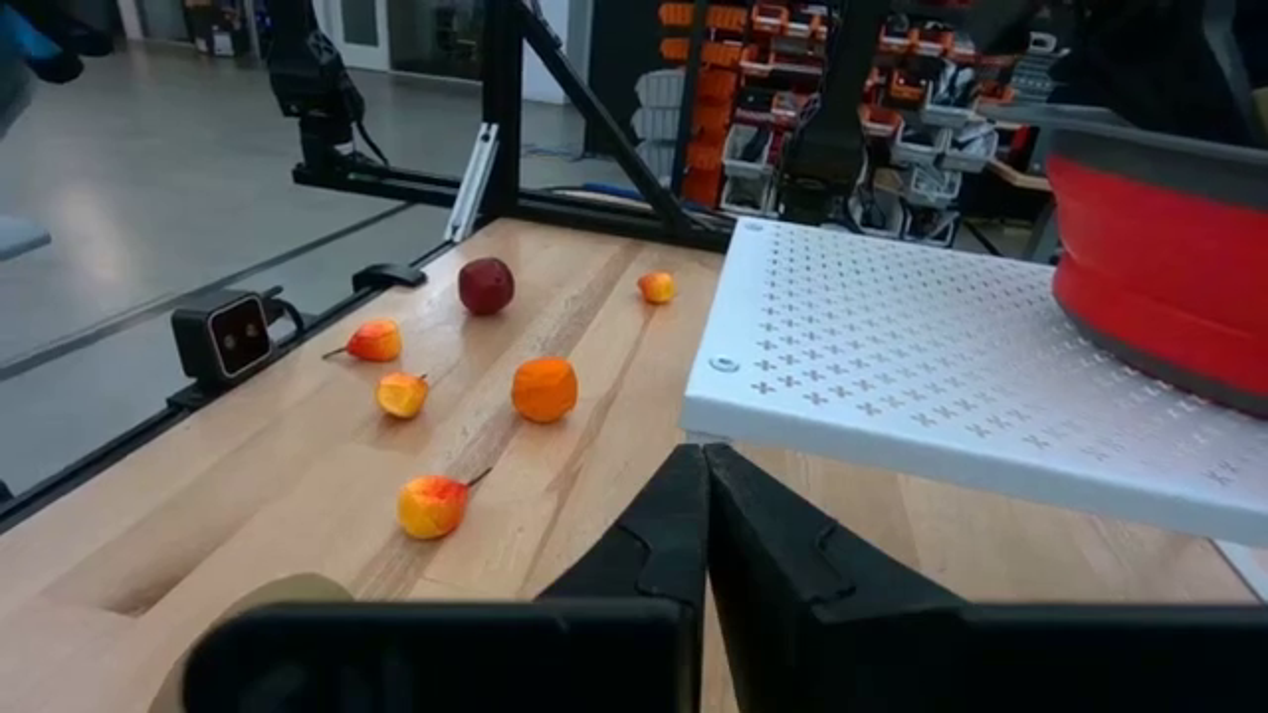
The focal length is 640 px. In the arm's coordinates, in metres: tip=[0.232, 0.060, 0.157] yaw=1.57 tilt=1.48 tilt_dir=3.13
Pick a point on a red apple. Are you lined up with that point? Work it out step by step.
Red apple: at (486, 280)
Going straight down, the gripper lands: below the picture
Gap right in the picture ≈ -0.126 m
Gap up in the picture ≈ 0.411 m
Picture right, in the arm's axes = (cos(yaw), sin(yaw)) = (cos(1.57), sin(1.57)) = (0.001, 1.000)
Picture up, in the arm's axes = (-sin(yaw), cos(yaw)) = (-1.000, 0.001)
Move = gap right · picture right + gap up · picture up = -0.126 · (0.001, 1.000) + 0.411 · (-1.000, 0.001) = (-0.411, -0.126) m
Target = tip + move = (0.232, 0.060) + (-0.411, -0.126) = (-0.179, -0.066) m
Length of the move = √((-0.411)² + (-0.126)²) = 0.430 m
Lined up (within 0.02 m)? 0.430 ≥ 0.02, so no
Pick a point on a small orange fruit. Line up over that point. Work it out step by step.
Small orange fruit: at (543, 389)
Going straight down, the gripper lands: below the picture
Gap right in the picture ≈ -0.058 m
Gap up in the picture ≈ 0.256 m
Picture right, in the arm's axes = (cos(yaw), sin(yaw)) = (cos(1.57), sin(1.57)) = (0.001, 1.000)
Picture up, in the arm's axes = (-sin(yaw), cos(yaw)) = (-1.000, 0.001)
Move = gap right · picture right + gap up · picture up = -0.058 · (0.001, 1.000) + 0.256 · (-1.000, 0.001) = (-0.256, -0.058) m
Target = tip + move = (0.232, 0.060) + (-0.256, -0.058) = (-0.024, 0.002) m
Length of the move = √((-0.256)² + (-0.058)²) = 0.262 m
Already lined up (within 0.02 m)? 0.262 ≥ 0.02, so no
